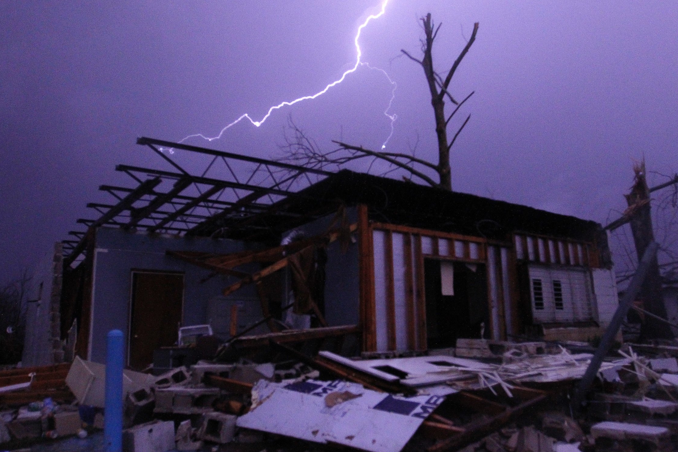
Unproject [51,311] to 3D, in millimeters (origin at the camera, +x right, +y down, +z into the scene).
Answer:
(-7521, 2242, 13770)

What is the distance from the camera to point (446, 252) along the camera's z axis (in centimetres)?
1129

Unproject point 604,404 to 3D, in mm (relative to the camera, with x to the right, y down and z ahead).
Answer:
(3226, 2169, 6135)

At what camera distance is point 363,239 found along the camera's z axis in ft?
33.0

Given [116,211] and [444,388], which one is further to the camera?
[116,211]

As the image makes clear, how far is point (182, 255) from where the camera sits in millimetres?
13010

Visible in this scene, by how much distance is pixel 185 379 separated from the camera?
26.0 ft

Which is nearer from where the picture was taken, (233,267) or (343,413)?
(343,413)

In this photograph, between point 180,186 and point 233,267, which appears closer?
point 180,186

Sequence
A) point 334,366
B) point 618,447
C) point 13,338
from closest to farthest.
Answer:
point 618,447 < point 334,366 < point 13,338

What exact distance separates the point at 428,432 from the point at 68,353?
1170cm

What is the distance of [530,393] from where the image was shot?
603 cm

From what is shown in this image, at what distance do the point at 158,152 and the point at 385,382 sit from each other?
509cm

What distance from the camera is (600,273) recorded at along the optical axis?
14.3 m

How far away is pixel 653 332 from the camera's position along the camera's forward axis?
43.8 ft

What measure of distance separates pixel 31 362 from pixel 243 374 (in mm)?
12548

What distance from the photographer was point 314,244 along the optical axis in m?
10.9

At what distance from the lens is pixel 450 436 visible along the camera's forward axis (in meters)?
4.82

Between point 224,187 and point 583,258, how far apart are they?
33.6 ft

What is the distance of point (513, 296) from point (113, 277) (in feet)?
31.4

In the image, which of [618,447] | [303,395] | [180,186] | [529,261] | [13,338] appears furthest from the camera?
[13,338]

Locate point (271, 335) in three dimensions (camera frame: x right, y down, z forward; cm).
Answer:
(-112, 184, 865)

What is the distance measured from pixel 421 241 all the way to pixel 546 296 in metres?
4.06
